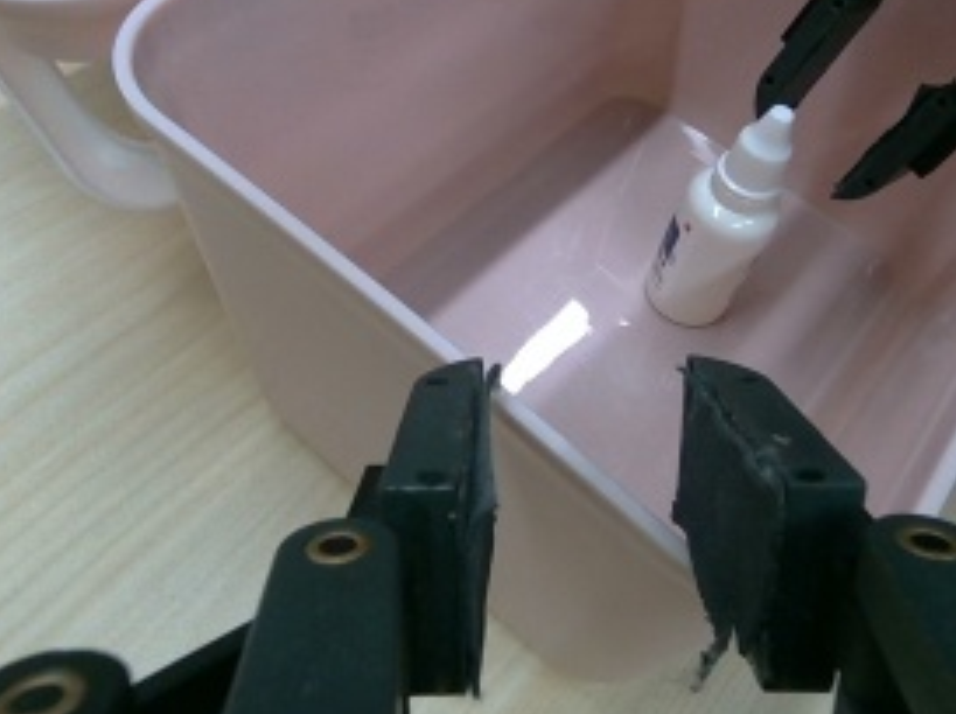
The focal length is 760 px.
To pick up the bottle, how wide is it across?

2.8 cm

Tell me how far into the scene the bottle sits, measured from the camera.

22.7 cm

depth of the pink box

23.3 cm

